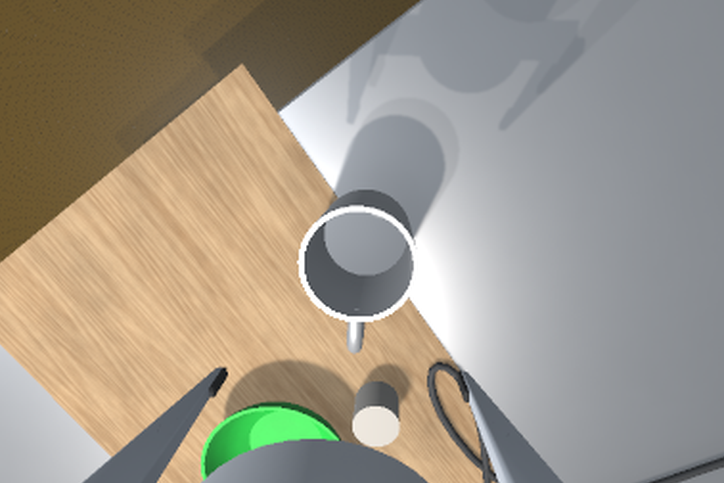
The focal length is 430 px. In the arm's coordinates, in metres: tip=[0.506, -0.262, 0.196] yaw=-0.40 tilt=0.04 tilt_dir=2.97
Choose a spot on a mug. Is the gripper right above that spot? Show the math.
Mug: at (359, 261)
Where the gripper would land: (364, 261)
Error right in the picture ≈ -0.004 m
Error up in the picture ≈ 0.000 m
Picture right, in the arm's axes = (cos(yaw), sin(yaw)) = (cos(-0.40), sin(-0.40)) = (0.921, -0.389)
Picture up, in the arm's axes = (-sin(yaw), cos(yaw)) = (0.389, 0.921)
Move = error right · picture right + error up · picture up = -0.004 · (0.921, -0.389) + 0.000 · (0.389, 0.921) = (-0.004, 0.002) m
Goal = tip + move = (0.506, -0.262) + (-0.004, 0.002) = (0.502, -0.260) m
Length of the move = √((-0.004)² + 0.002²) = 0.004 m
Lined up (within 0.02 m)? 0.004 < 0.02, so yes
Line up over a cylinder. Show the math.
Cylinder: at (376, 414)
Where the gripper would land: (364, 261)
Error right in the picture ≈ 0.012 m
Error up in the picture ≈ -0.113 m
Picture right, in the arm's axes = (cos(yaw), sin(yaw)) = (cos(-0.40), sin(-0.40)) = (0.921, -0.389)
Picture up, in the arm's axes = (-sin(yaw), cos(yaw)) = (0.389, 0.921)
Move = error right · picture right + error up · picture up = 0.012 · (0.921, -0.389) + (-0.113) · (0.389, 0.921) = (-0.033, -0.109) m
Goal = tip + move = (0.506, -0.262) + (-0.033, -0.109) = (0.473, -0.371) m
Length of the move = √((-0.033)² + (-0.109)²) = 0.114 m
Lined up already (within 0.02 m)? 0.114 ≥ 0.02, so no
